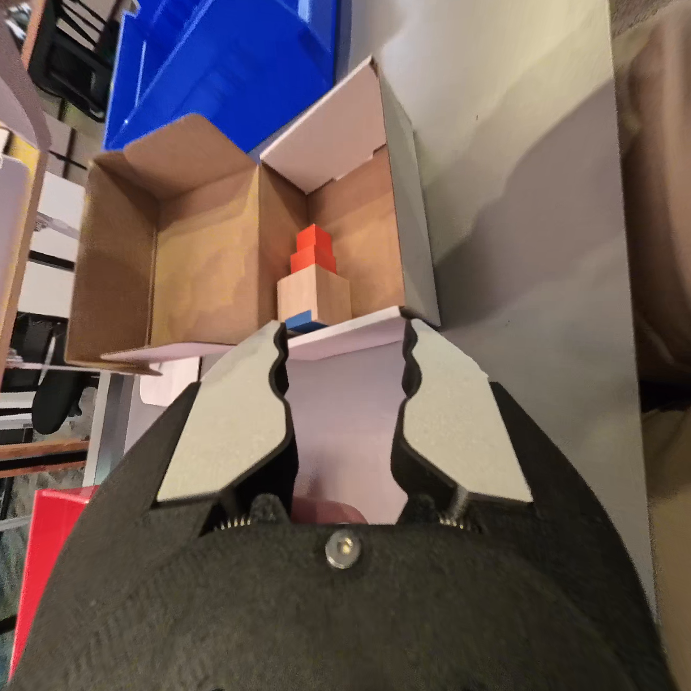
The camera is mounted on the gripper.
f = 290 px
(1) Between the spot at pixel (x=601, y=415) and the spot at pixel (x=456, y=25), which is nearer the lens? Reply in plain English.
Solution: The spot at pixel (x=601, y=415), it seems.
(2) Which one is closer up, the spot at pixel (x=291, y=65) or the spot at pixel (x=147, y=480)? Reply in plain English.
Solution: It looks like the spot at pixel (x=147, y=480) is nearer.
(3) Report the depth value at the spot at pixel (x=209, y=450). Reply in plain English.
Solution: It's about 2.7in away.
(4) In the actual world, the spot at pixel (x=601, y=415) is how far from the spot at pixel (x=147, y=480)? Reply in plain English.
Solution: ~6.7in
(5) Range to the spot at pixel (x=134, y=161)? Reply in plain English.
Solution: 8.3in, roughly.
(6) How far is the spot at pixel (x=9, y=111) from me, looking through this camera? Reply in plain English.
Solution: 4.7in, roughly.
(7) How much distance lies between the spot at pixel (x=291, y=65) and the spot at pixel (x=9, y=111), point to point? Reply in plain English.
Solution: Approximately 8.2in.
